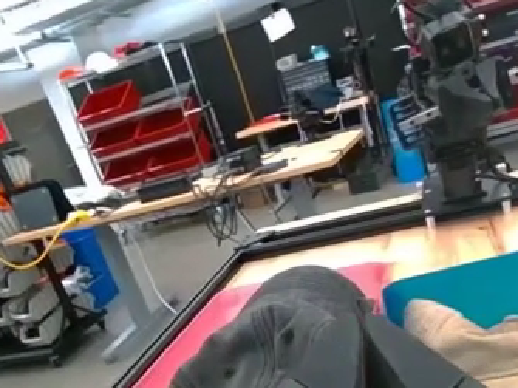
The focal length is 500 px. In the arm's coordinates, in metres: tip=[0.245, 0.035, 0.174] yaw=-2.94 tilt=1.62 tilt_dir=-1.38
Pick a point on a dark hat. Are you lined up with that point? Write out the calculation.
Dark hat: pixel (248, 356)
Where the gripper would land if it went straight down: below the image
Offset right in the image ≈ -0.093 m
Offset up in the image ≈ 0.229 m
Image right, in the arm's axes = (cos(yaw), sin(yaw)) = (cos(-2.94), sin(-2.94)) = (-0.980, -0.200)
Image up, in the arm's axes = (-sin(yaw), cos(yaw)) = (0.200, -0.980)
Move = offset right * image right + offset up * image up = -0.093 * (-0.980, -0.200) + 0.229 * (0.200, -0.980) = (0.137, -0.206) m
Goal = tip + move = (0.245, 0.035) + (0.137, -0.206) = (0.382, -0.171) m
Length of the move = sqrt(0.137^2 + (-0.206)^2) = 0.247 m
Lined up (within 0.02 m)? 0.247 >= 0.02, so no
